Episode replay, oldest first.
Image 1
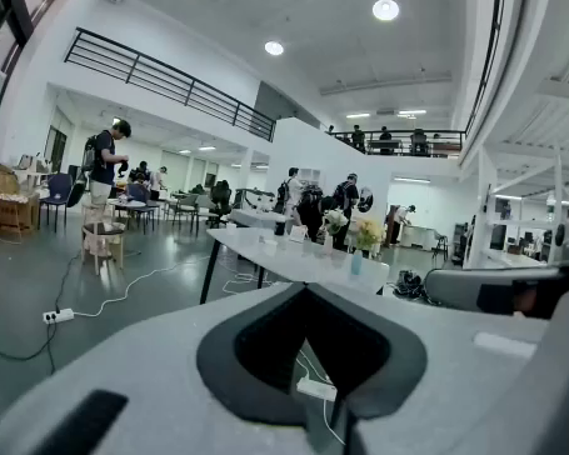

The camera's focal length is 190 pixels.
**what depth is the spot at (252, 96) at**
16.6 ft

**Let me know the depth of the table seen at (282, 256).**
3.5 ft

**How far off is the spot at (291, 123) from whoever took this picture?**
17.1 ft

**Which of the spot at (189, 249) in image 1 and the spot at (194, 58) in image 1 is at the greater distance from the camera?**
the spot at (194, 58) in image 1

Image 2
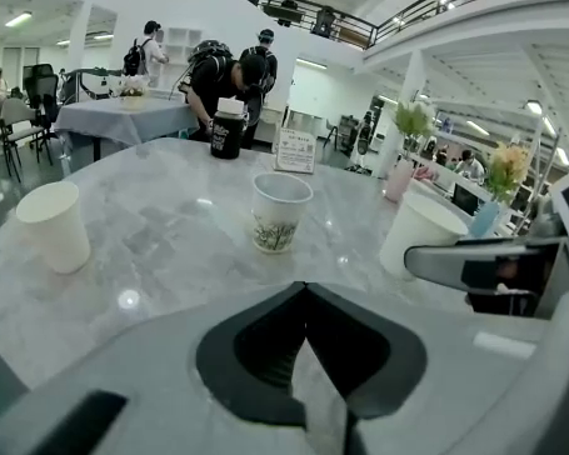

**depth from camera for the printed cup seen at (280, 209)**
0.7 ft

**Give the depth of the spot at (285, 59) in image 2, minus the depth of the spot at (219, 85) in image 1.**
-5.6 ft

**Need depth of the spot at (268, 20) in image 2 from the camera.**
6.7 ft

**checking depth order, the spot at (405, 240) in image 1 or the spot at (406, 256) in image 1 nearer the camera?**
the spot at (406, 256) in image 1

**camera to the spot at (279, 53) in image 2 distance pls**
7.9 ft

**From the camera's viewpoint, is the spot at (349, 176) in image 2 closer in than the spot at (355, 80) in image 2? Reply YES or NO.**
YES

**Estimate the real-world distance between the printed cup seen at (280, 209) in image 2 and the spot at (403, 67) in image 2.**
15.6 ft

